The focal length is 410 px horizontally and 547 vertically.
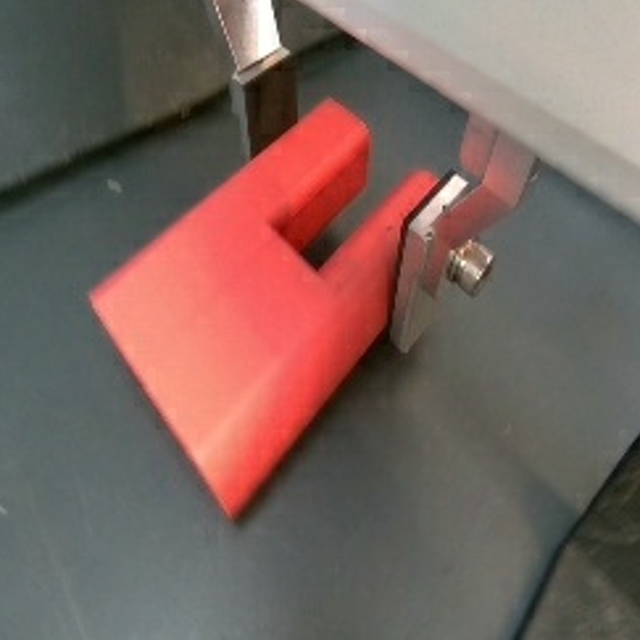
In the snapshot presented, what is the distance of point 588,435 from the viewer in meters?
0.131

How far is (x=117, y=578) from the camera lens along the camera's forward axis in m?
0.103

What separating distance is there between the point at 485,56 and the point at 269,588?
3.95 inches

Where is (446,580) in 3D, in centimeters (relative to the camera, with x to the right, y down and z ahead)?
(3.3, 5.2, 10.7)

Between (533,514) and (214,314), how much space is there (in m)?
0.101

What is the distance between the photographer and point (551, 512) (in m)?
0.118

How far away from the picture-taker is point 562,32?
0.195ft

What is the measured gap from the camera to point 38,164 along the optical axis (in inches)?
6.70

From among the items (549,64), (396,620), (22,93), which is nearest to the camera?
(549,64)

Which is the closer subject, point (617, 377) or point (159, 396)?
point (159, 396)

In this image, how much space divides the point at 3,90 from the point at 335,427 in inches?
6.56

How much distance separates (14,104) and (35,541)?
134 millimetres

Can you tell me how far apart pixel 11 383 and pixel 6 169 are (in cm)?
7.6

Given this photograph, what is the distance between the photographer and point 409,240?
0.357ft

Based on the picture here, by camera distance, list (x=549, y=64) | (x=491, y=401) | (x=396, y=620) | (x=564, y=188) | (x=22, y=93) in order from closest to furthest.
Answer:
(x=549, y=64) → (x=396, y=620) → (x=491, y=401) → (x=22, y=93) → (x=564, y=188)

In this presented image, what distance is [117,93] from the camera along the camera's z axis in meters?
0.186

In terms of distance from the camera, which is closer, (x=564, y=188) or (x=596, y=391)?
(x=596, y=391)

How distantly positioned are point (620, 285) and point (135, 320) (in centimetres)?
18.2

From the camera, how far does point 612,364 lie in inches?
5.75

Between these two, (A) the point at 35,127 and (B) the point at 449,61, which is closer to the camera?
(B) the point at 449,61

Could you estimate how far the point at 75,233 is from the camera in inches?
6.51

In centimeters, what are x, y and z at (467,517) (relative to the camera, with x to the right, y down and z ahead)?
(4.2, 4.2, 11.6)

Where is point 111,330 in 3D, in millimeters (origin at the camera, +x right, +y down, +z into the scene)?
(-58, 2, 113)
